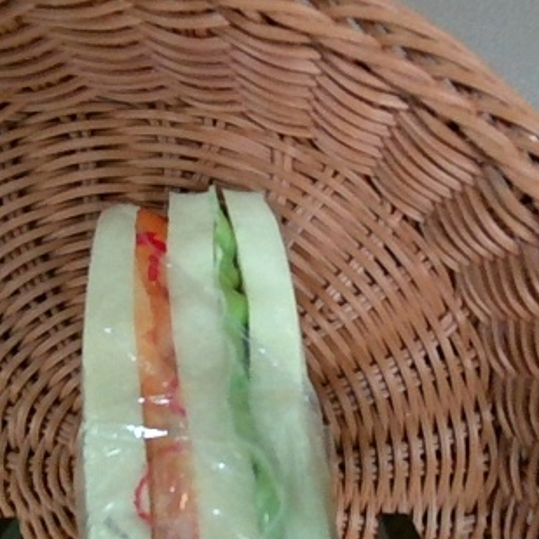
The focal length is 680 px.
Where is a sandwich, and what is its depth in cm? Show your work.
Position in the image: (206, 431)
Opposite edges: (78, 434), (324, 429)
Span in the image = √((324 - 78)² + (434 - 429)²) = 246 px
Physical span ≈ 5.8 cm
Distance = focal length × physical span / span in the image = 680 × 5.8 / 246 = 16.0 cm
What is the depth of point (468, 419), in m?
0.207
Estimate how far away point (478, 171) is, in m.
0.169
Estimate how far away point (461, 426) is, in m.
0.207
